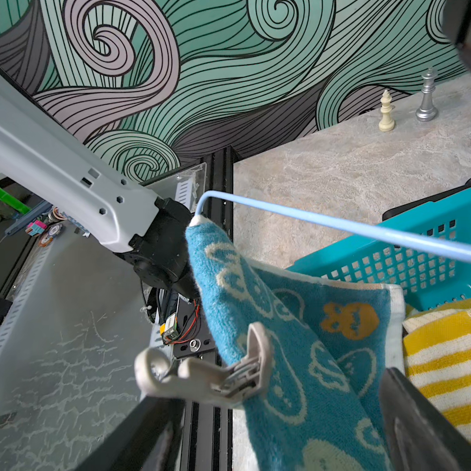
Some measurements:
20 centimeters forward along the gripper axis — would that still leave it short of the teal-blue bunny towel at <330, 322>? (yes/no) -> no
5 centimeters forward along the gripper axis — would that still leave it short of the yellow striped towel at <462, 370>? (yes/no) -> yes
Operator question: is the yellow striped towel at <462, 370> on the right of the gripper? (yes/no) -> yes
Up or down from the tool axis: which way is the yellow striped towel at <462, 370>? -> down
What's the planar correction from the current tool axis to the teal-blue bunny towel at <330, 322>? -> 4.9 centimeters to the right and 8.9 centimeters down
